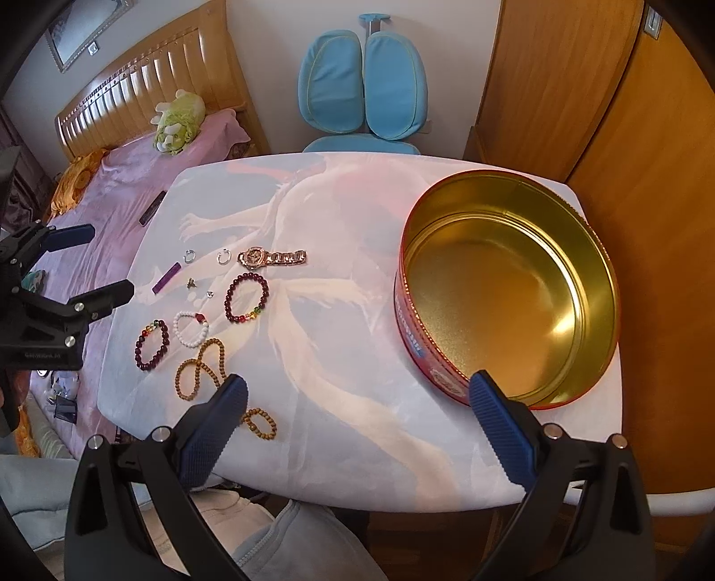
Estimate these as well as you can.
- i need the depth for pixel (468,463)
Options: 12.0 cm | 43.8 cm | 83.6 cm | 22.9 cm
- 22.9 cm
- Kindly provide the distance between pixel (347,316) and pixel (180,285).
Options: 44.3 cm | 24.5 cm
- 24.5 cm
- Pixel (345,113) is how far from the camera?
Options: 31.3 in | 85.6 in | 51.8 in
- 31.3 in
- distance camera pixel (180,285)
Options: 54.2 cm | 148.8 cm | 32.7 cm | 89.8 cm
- 32.7 cm
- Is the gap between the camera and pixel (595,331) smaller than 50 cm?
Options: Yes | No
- Yes
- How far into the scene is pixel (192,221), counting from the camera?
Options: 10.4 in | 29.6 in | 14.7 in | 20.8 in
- 14.7 in
